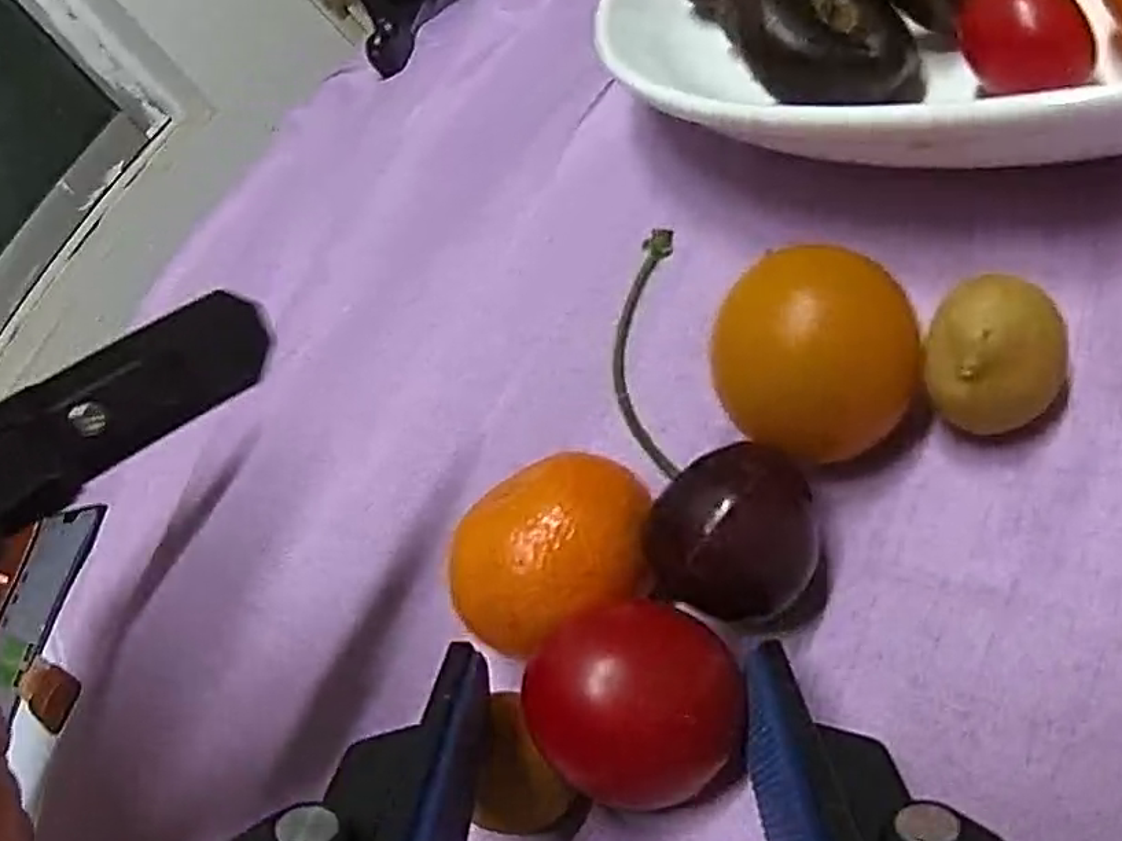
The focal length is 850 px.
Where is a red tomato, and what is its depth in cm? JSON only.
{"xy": [632, 696], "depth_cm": 10.7}
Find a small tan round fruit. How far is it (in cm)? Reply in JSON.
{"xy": [999, 348], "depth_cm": 11.8}
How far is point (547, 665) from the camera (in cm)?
11.5
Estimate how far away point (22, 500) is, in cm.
9.8
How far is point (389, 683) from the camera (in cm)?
17.1
